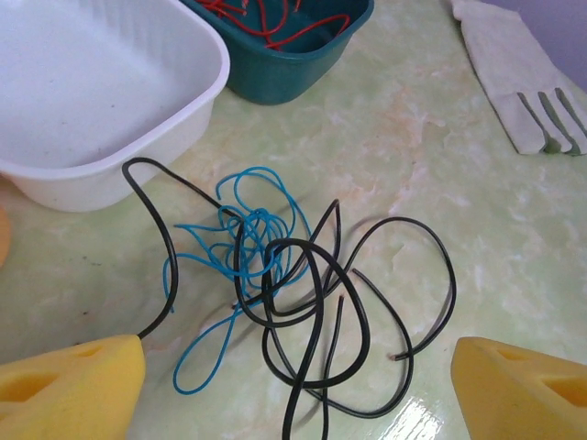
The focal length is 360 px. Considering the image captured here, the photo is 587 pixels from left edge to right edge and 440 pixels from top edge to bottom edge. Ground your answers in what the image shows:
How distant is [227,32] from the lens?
252 millimetres

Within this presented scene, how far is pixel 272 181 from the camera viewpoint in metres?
0.284

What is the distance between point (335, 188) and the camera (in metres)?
0.299

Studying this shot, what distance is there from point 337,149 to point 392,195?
0.062 metres

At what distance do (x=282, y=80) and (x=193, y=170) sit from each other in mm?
99

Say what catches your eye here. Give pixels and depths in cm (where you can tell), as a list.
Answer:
- light blue cable (248, 230)
- black cable (317, 292)
- white fork packet (523, 82): 43.1 cm

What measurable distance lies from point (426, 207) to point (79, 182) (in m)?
0.262

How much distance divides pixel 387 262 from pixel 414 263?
0.024 meters

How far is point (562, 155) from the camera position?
0.405 m

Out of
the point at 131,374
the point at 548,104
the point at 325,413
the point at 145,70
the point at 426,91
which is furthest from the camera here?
the point at 548,104

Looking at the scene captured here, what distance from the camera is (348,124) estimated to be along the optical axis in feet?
1.102

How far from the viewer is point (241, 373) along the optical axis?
0.218 metres

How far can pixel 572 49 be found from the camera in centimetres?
52.3

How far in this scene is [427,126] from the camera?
0.365m

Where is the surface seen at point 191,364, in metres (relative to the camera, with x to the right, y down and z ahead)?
(-0.061, 0.086, 0.213)

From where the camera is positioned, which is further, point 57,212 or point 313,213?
point 313,213

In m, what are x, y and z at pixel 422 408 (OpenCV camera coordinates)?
(0.085, 0.125, 0.237)
